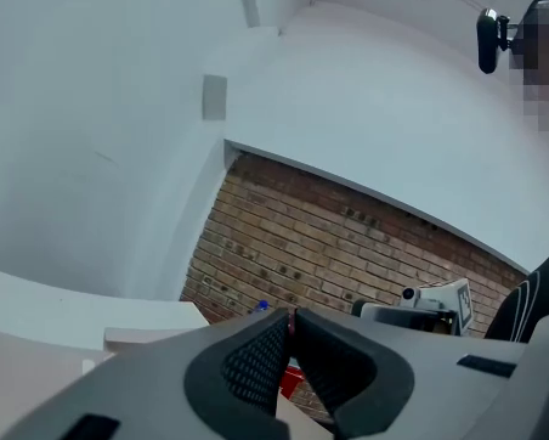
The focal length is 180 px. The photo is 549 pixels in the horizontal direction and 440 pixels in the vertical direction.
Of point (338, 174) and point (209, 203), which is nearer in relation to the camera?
point (338, 174)

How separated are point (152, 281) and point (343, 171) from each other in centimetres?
103.9

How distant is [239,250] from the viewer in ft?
3.112

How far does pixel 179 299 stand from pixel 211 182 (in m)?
0.694

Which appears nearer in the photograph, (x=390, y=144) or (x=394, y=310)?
(x=394, y=310)

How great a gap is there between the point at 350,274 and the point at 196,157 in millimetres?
955

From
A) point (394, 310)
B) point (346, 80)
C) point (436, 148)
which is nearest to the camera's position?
point (394, 310)

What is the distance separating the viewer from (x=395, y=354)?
4.8cm

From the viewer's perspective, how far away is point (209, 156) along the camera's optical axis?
85.1cm

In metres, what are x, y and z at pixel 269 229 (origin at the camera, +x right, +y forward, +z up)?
(-0.029, 0.943, -0.047)

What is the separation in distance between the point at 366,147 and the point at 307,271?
0.677 m

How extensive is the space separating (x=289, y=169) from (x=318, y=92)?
457 millimetres

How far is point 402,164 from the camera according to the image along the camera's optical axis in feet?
2.461

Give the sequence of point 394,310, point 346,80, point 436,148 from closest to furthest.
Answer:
point 394,310 < point 436,148 < point 346,80

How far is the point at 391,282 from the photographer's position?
80.9 centimetres

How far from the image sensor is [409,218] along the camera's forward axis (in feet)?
2.753

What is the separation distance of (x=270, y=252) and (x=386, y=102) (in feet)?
3.407

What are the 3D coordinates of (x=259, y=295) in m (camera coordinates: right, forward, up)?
(-0.081, 0.901, -0.389)

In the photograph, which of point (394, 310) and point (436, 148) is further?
point (436, 148)

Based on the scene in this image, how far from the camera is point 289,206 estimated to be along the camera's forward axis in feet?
3.101

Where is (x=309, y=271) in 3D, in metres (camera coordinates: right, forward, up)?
(0.171, 0.883, -0.259)

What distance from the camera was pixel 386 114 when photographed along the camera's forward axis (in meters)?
0.791

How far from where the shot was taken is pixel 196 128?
2.812ft
